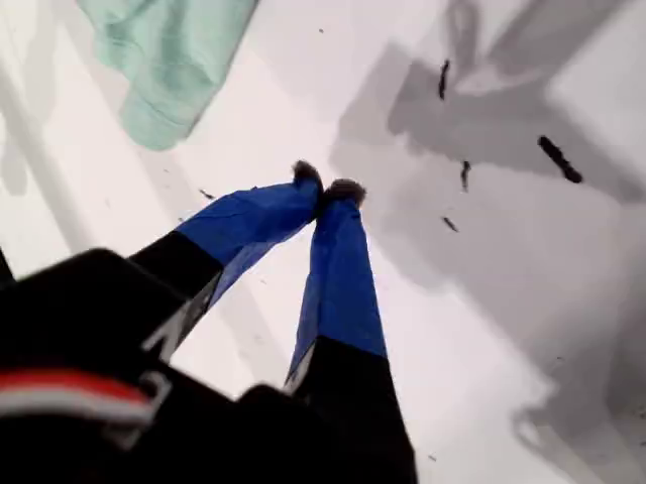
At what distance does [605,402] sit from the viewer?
119mm

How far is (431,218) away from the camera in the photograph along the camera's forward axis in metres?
0.134

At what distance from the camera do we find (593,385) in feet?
0.392

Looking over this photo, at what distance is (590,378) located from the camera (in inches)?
4.68

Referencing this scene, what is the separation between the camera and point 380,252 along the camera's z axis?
15.2 cm

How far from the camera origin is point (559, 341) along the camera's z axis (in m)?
0.121

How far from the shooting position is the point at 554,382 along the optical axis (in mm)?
126

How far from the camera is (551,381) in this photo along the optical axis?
0.416ft

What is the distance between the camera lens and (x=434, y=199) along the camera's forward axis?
131 millimetres
